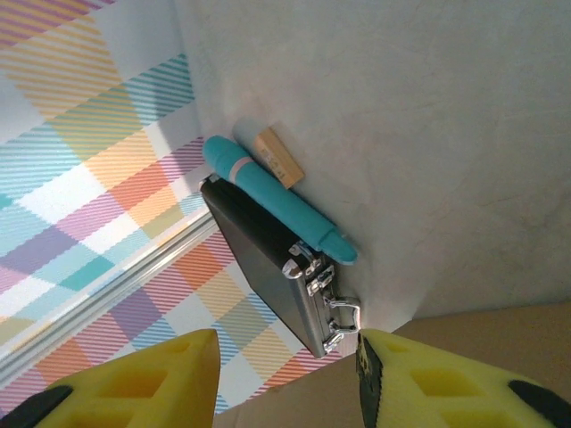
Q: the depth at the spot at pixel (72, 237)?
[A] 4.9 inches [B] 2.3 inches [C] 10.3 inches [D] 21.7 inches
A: D
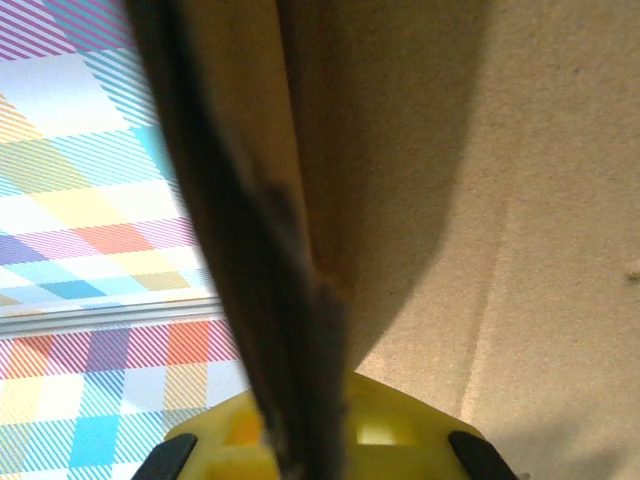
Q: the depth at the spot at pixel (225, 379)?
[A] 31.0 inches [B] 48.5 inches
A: A
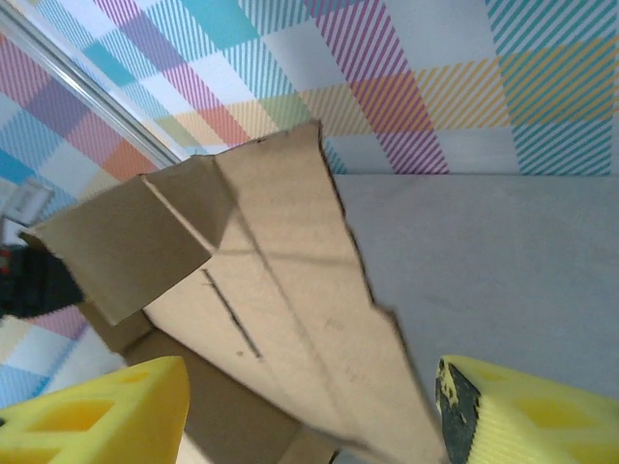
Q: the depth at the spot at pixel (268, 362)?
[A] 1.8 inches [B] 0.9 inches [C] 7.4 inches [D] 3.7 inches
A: C
